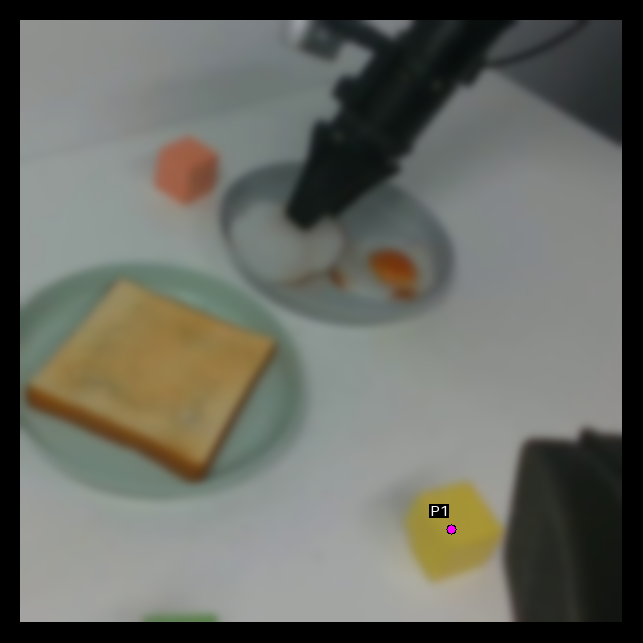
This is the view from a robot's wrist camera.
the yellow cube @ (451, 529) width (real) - 1.9 inches
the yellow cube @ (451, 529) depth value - 18.6 inches
